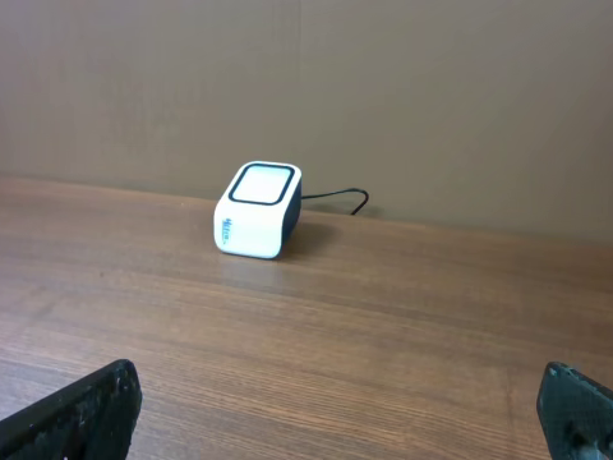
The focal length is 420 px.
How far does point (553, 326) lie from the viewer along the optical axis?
0.397m

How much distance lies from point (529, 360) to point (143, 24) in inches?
26.56

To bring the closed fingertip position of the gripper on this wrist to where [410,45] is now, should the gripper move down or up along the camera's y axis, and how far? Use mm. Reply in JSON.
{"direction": "up", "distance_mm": 280}

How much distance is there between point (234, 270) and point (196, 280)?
0.148ft

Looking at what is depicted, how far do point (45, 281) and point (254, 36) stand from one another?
0.413 metres

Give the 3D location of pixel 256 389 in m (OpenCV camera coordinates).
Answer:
(-0.039, 0.127, 0.335)

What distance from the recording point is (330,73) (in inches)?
23.05

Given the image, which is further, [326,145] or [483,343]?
[326,145]

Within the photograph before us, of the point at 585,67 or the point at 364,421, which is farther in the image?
the point at 585,67

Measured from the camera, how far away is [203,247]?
1.822ft

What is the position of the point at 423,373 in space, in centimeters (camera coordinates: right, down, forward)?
(10.0, 12.2, 34.4)

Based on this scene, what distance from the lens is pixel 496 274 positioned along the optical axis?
19.24 inches

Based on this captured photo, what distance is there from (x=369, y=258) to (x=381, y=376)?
0.656 feet

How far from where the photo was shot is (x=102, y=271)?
1.644ft

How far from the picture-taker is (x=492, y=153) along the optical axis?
562 millimetres

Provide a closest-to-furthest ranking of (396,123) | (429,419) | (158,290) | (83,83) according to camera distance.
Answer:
1. (429,419)
2. (158,290)
3. (396,123)
4. (83,83)

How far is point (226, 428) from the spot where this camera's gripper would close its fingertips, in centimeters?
24.2

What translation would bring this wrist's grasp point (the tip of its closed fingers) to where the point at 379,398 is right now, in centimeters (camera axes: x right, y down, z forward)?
(5.1, 9.8, 22.8)

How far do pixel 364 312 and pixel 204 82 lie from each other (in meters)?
0.439

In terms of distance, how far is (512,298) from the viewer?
17.36 inches

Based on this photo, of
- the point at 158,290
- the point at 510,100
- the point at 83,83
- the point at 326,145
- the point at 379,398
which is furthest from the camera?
the point at 83,83

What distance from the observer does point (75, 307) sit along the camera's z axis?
0.439 m

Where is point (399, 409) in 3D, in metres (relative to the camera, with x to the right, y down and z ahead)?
(0.071, 0.138, 0.312)

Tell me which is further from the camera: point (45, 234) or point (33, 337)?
point (45, 234)

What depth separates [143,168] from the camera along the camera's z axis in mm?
745

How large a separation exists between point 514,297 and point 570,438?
40.7cm

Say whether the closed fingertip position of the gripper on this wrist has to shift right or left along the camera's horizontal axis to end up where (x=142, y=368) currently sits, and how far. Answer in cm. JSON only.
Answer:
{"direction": "left", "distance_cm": 14.4}
